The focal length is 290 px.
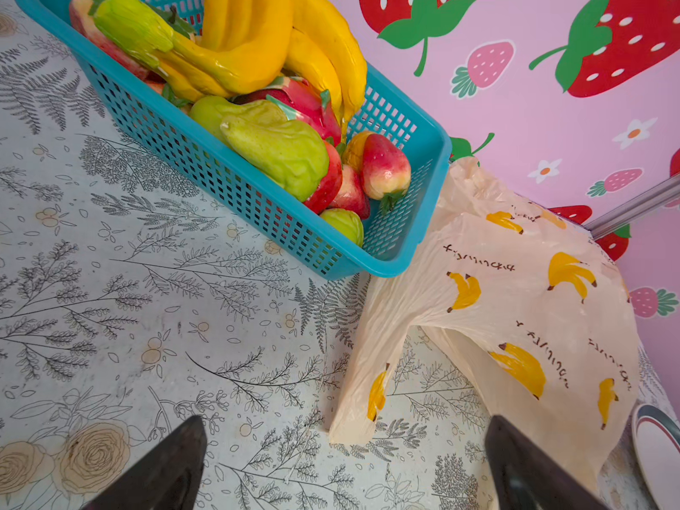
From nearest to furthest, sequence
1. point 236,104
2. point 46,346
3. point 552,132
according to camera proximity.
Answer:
1. point 46,346
2. point 236,104
3. point 552,132

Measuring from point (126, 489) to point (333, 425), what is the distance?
0.205 metres

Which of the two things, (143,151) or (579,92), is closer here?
(143,151)

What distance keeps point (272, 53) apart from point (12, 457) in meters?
0.336

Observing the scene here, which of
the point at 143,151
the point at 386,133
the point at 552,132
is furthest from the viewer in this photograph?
the point at 552,132

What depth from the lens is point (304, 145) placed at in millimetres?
232

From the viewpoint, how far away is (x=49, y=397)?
0.645 feet

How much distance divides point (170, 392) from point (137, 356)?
0.038 meters

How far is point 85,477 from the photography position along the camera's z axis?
18.5 centimetres

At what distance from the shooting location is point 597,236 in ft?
2.432

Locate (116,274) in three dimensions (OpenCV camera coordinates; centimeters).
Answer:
(-19.0, 1.6, 24.8)

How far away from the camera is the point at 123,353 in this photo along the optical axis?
0.224 metres

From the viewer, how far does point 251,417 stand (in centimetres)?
23.7

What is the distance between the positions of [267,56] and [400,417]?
0.350m

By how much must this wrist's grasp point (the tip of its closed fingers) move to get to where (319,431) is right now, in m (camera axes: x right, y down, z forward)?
(-0.020, 0.095, 0.161)

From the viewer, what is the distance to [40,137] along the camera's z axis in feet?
0.903

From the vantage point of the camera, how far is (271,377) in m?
0.258

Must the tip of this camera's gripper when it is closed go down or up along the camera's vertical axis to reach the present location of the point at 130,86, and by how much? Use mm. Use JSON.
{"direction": "up", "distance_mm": 168}

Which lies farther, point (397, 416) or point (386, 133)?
point (386, 133)

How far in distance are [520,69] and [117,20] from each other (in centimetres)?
53.8

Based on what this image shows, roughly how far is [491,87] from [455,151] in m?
0.121

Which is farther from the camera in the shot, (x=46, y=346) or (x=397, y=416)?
(x=397, y=416)

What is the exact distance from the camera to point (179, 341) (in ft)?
0.797

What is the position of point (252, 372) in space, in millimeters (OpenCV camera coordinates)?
(-78, 99, 254)

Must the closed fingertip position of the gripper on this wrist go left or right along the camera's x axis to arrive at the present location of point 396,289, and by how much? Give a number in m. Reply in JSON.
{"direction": "right", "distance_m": 0.055}

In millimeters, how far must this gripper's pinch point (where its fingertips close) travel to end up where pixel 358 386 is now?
161

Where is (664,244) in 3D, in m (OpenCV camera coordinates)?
(0.732, -0.022, 0.625)
